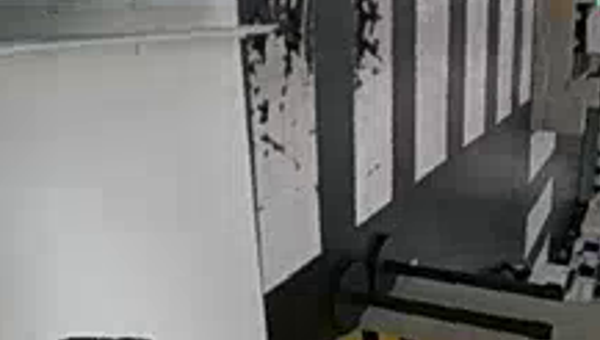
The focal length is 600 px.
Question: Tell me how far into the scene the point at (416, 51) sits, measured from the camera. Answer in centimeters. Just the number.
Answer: 313

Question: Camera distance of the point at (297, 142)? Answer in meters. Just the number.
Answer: 2.21

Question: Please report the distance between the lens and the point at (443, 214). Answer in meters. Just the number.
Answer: 3.85

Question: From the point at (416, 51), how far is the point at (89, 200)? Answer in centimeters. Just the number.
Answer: 282

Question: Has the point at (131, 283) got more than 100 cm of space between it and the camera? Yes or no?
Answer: no

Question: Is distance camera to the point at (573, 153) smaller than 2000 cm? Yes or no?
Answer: yes

